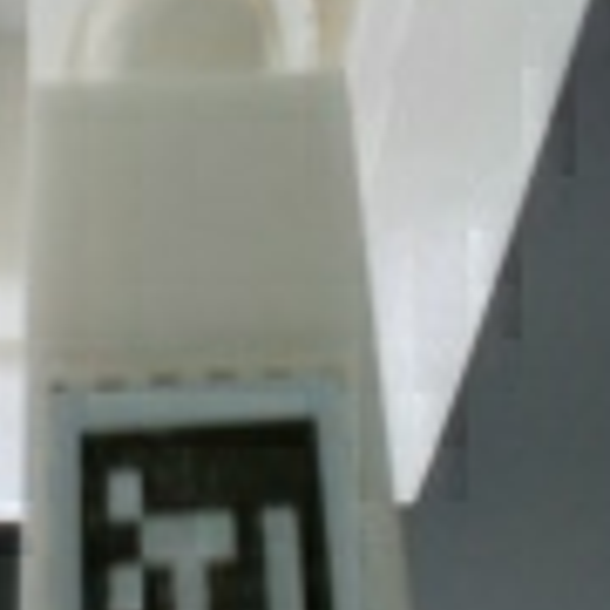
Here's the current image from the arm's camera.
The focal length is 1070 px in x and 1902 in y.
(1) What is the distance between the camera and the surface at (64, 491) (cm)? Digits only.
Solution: 7.7
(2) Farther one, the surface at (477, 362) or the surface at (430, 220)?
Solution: surface at (477, 362)
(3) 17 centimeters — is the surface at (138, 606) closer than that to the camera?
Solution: Yes.
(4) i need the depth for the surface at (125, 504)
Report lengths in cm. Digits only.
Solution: 7.8
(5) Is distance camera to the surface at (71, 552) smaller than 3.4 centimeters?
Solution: No.
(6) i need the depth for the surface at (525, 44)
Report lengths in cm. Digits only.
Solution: 13.9
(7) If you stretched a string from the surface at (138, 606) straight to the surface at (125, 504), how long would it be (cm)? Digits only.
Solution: 0.5
